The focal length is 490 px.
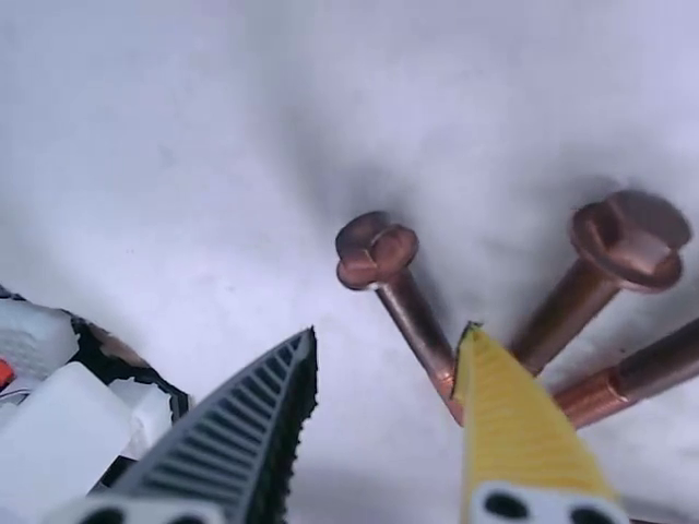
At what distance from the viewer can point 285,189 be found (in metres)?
0.13

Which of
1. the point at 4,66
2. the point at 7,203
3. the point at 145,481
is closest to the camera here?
the point at 145,481

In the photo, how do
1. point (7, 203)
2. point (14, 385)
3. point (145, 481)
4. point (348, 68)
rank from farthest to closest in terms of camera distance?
1. point (14, 385)
2. point (7, 203)
3. point (348, 68)
4. point (145, 481)

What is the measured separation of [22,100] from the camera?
14.2 centimetres

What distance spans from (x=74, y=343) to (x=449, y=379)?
17.2 centimetres

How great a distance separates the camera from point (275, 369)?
11.2 cm

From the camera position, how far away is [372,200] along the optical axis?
0.12 m

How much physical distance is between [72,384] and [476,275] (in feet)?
0.54

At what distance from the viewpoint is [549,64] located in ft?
0.29

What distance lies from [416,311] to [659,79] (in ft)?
0.23

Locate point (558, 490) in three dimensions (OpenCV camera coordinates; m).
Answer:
(0.033, 0.036, 0.079)

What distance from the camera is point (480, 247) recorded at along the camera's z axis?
0.12 m

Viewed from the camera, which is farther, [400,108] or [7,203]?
[7,203]

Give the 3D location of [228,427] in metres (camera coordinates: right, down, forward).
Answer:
(-0.023, 0.031, 0.093)

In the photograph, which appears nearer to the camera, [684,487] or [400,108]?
[400,108]

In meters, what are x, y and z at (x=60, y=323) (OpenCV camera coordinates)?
(-0.121, 0.026, 0.207)

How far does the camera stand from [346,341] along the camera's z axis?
0.509 ft

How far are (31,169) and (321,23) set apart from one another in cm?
11.5

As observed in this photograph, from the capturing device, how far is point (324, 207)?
0.13m

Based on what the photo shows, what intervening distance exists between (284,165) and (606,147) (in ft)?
0.23

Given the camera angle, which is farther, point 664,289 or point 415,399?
point 415,399

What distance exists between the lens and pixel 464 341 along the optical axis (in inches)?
4.77
